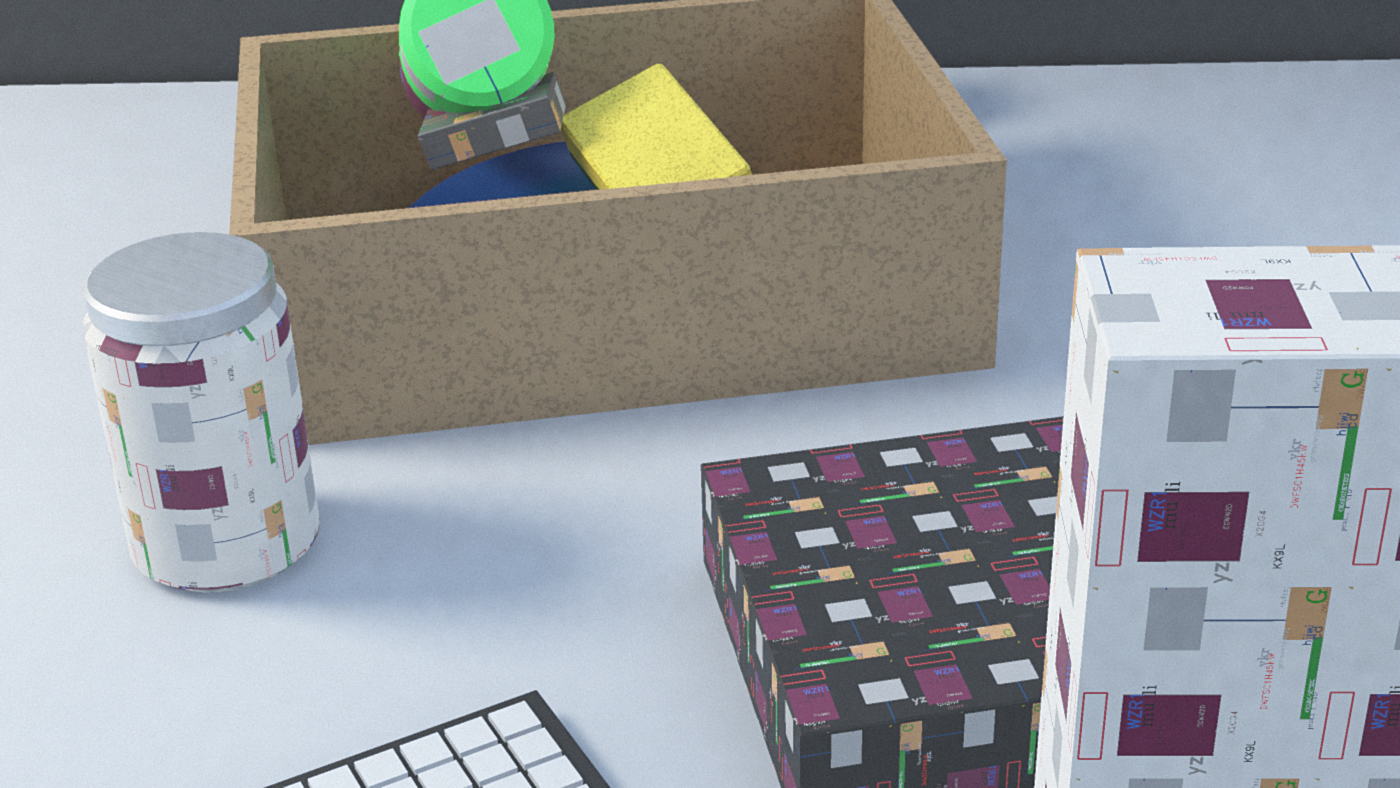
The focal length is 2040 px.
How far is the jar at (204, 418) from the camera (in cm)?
90.7
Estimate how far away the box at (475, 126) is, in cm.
108.8
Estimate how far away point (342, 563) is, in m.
0.94
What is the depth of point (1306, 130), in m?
1.32
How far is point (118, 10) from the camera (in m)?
1.42
